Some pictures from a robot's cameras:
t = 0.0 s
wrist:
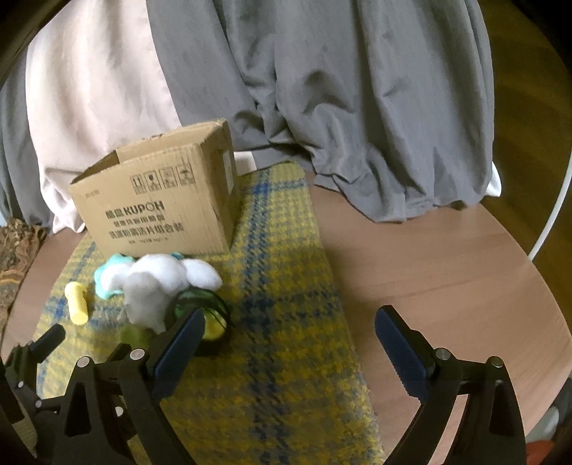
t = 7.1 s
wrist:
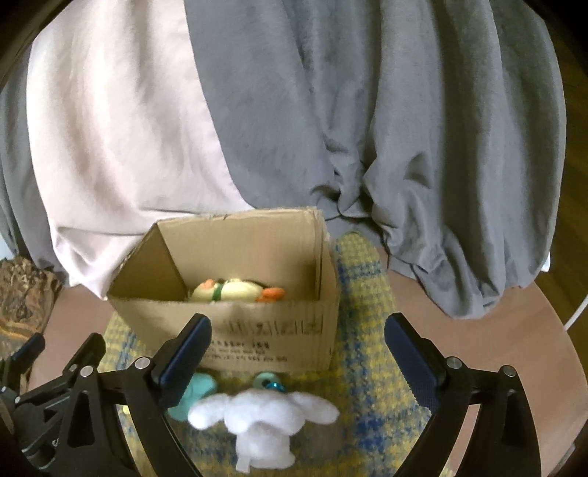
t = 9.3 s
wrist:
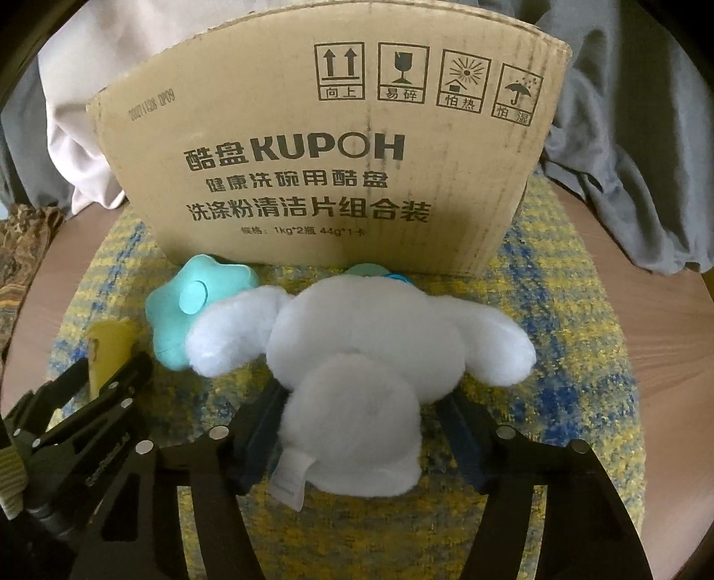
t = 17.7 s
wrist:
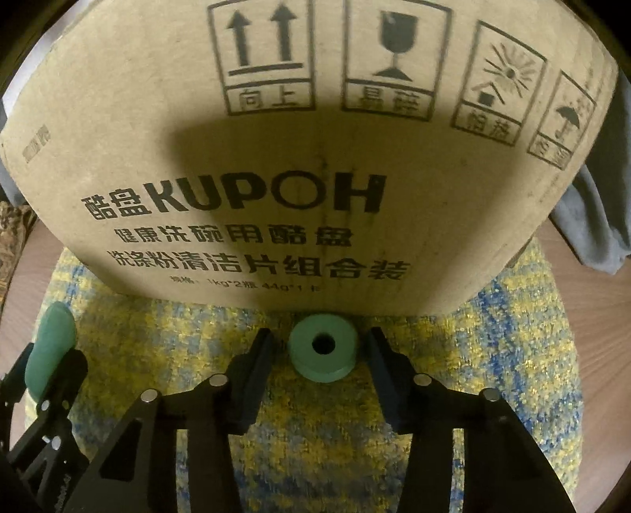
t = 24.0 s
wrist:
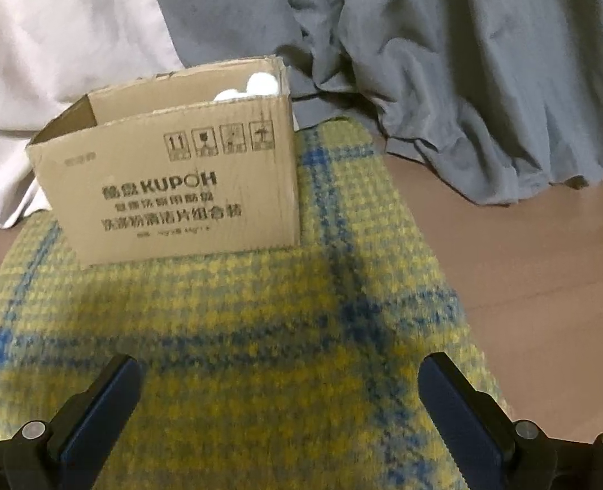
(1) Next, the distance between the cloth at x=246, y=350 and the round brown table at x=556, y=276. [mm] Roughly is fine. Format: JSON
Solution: {"answer_mm": 316}
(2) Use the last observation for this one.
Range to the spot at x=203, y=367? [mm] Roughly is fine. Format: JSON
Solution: {"answer_mm": 241}
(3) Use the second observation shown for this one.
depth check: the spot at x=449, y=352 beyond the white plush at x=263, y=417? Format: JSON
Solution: {"answer": true}
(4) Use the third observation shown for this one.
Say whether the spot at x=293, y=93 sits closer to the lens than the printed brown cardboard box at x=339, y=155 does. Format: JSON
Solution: {"answer": true}
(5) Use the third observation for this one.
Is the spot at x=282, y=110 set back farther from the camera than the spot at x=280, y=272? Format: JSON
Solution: {"answer": false}
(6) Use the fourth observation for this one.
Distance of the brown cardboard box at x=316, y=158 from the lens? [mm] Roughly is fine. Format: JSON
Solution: {"answer_mm": 47}
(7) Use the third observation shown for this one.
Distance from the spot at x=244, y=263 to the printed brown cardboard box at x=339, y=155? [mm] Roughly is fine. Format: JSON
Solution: {"answer_mm": 105}
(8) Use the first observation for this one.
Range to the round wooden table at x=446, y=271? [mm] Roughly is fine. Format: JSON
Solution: {"answer_mm": 248}
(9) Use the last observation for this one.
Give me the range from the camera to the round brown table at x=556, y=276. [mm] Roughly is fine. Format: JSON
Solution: {"answer_mm": 293}
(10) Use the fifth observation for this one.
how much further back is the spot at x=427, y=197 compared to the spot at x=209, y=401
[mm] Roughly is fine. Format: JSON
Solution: {"answer_mm": 176}
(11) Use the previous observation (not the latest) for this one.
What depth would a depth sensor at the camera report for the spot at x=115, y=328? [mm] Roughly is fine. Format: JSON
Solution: {"answer_mm": 127}
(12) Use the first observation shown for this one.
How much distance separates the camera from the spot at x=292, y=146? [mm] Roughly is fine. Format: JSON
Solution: {"answer_mm": 486}
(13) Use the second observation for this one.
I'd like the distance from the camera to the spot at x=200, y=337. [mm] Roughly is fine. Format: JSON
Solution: {"answer_mm": 93}
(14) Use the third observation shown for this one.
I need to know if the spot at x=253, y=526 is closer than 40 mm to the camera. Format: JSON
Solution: {"answer": false}
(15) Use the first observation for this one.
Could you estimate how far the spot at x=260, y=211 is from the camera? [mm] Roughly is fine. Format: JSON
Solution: {"answer_mm": 359}
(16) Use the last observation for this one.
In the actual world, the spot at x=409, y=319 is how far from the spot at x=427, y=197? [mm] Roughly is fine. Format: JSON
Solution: {"answer_mm": 187}
